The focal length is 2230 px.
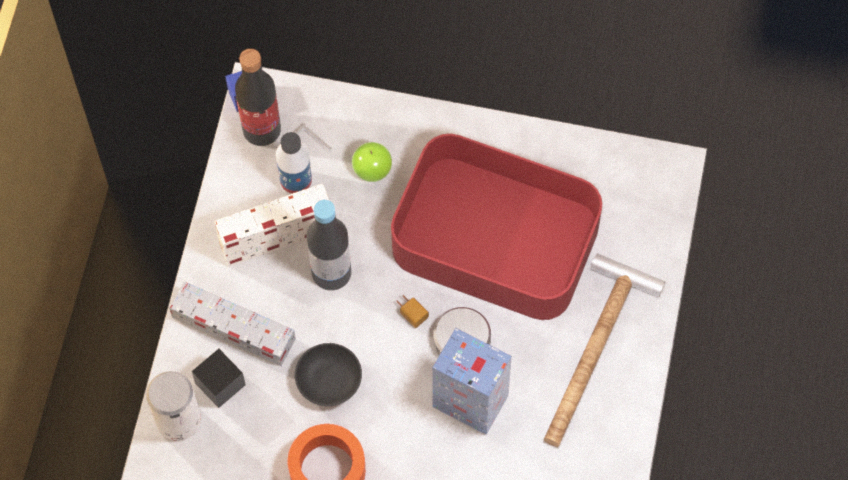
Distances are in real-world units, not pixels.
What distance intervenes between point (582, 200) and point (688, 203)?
0.535 ft

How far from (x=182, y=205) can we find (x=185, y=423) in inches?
37.22

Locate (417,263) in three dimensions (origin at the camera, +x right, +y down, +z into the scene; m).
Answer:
(-0.010, 0.035, 3.302)

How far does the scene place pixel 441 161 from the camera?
342.0 cm

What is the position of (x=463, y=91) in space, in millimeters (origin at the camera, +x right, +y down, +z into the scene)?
(74, -276, 4159)

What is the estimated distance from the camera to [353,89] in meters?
3.47

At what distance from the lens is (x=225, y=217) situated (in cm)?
329.3

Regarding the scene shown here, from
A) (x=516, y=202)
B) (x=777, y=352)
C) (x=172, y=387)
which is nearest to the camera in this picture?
(x=172, y=387)

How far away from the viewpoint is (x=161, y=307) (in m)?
3.99

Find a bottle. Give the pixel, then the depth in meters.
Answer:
(257, 101), 3.304 meters

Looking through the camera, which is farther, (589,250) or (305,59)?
(305,59)

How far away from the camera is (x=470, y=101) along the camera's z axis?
415.0cm

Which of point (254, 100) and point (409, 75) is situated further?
point (409, 75)

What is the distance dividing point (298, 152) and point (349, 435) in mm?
426

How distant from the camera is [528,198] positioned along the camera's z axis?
339.4 centimetres

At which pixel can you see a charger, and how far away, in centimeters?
[413, 312], 329.7 centimeters

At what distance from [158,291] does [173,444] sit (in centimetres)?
79.3

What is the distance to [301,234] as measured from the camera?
3.35 metres

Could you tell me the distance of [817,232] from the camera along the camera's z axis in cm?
404.0
